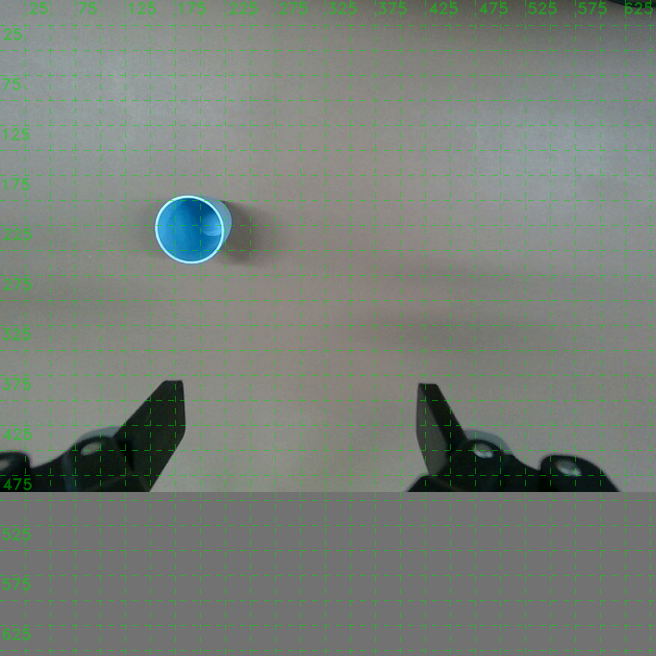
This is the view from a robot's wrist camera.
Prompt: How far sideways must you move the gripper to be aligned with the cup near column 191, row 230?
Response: 172 mm left

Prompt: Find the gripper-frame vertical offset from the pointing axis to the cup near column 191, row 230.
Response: 40 mm up

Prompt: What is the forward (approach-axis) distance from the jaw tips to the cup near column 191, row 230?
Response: approx. 374 mm

